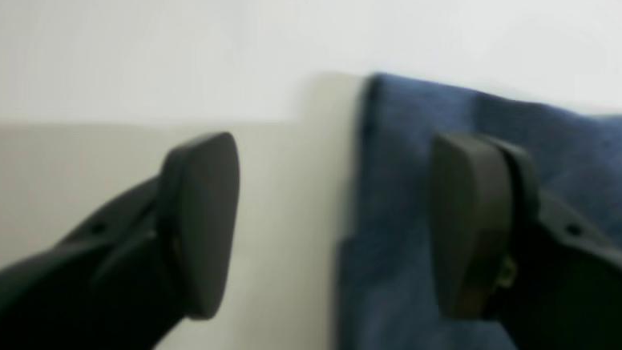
> The spot at (378, 182) — depth, in meters?
0.143 metres
> Looking at this photo, what's the depth of the spot at (340, 315), in meters?
0.147 metres
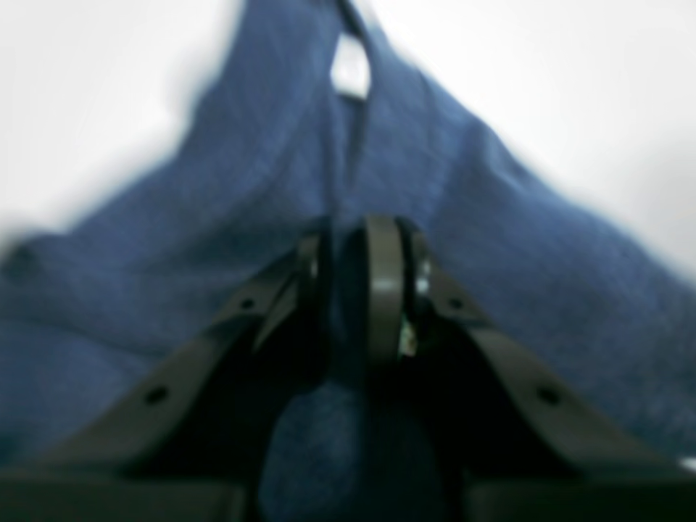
> The spot at (52, 190) — depth, in meters?
0.168 metres
> Looking at this photo, what's the depth of the spot at (124, 134), in meters?
0.164 metres
